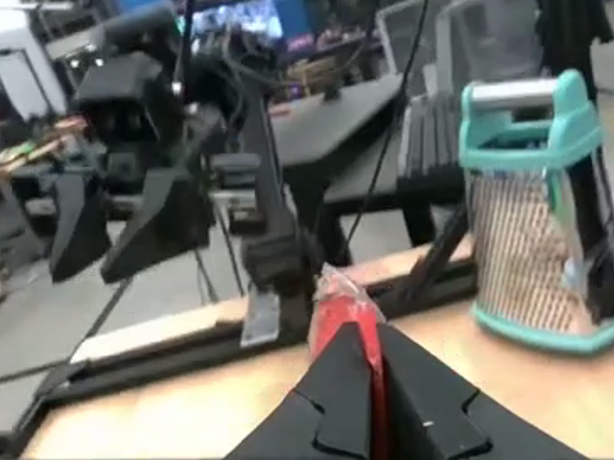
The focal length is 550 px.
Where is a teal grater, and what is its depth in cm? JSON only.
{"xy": [517, 155], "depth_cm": 46.8}
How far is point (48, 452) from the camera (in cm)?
63.5
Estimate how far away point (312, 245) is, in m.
0.676
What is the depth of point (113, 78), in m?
0.346
